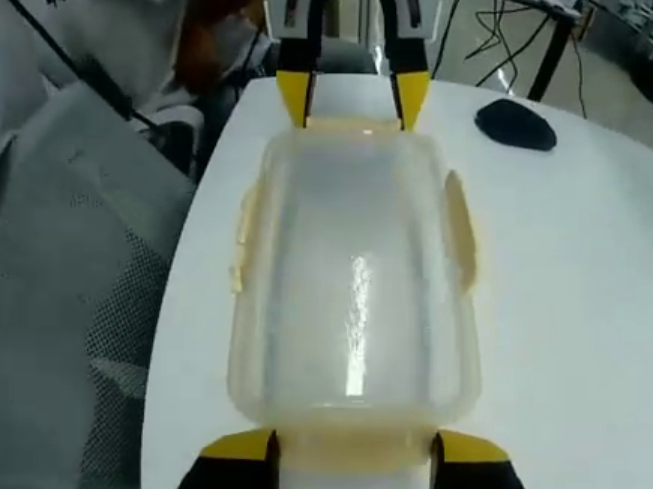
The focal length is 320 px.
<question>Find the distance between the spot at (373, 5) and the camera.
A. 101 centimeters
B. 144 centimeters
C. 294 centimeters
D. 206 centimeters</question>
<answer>B</answer>
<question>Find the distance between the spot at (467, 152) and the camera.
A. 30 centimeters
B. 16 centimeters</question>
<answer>A</answer>
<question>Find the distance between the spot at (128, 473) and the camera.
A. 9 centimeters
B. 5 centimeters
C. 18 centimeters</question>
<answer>C</answer>
